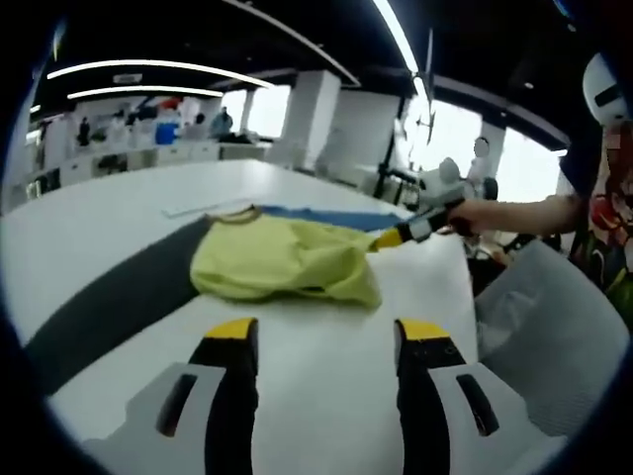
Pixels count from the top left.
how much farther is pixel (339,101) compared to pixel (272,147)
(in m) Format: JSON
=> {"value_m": 1.91}
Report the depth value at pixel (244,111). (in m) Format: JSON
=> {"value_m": 5.06}
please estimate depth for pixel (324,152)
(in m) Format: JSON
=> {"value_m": 4.72}
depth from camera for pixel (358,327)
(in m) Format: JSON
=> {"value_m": 0.22}
